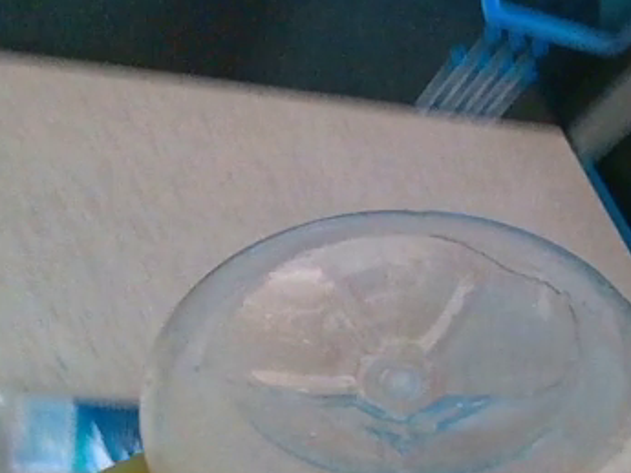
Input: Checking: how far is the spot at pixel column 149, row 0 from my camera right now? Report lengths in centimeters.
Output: Roughly 58.5 centimeters from the viewpoint.
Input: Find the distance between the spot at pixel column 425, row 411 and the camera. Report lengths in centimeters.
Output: Its depth is about 6.9 centimeters.
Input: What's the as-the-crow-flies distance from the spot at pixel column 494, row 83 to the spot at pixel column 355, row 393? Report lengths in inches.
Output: Roughly 30.9 inches in a straight line.
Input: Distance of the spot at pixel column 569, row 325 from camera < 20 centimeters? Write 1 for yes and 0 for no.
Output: 1
